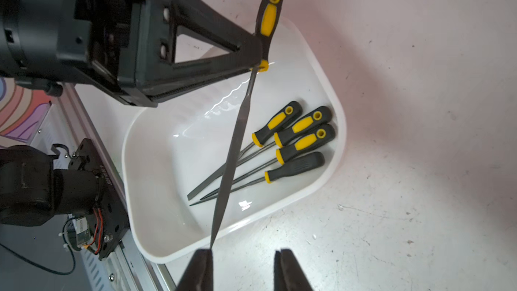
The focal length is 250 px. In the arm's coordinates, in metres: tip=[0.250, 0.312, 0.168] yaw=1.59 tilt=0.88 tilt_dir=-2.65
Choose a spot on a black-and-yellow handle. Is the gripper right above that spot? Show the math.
Black-and-yellow handle: at (321, 135)
Where the gripper would land: (330, 228)
Gap right in the picture ~ 0.001 m
Gap up in the picture ~ 0.080 m
Picture right, in the arm's axes = (cos(yaw), sin(yaw)) = (cos(1.59), sin(1.59)) = (-0.019, 1.000)
Picture up, in the arm's axes = (-sin(yaw), cos(yaw)) = (-1.000, -0.019)
Move = gap right * picture right + gap up * picture up = 0.001 * (-0.019, 1.000) + 0.080 * (-1.000, -0.019) = (-0.080, -0.001) m
Target = tip + move = (0.250, 0.312) + (-0.080, -0.001) = (0.170, 0.311) m
Distance to move = sqrt((-0.080)**2 + (-0.001)**2) = 0.080 m
Lined up (within 0.02 m)? 0.080 >= 0.02, so no
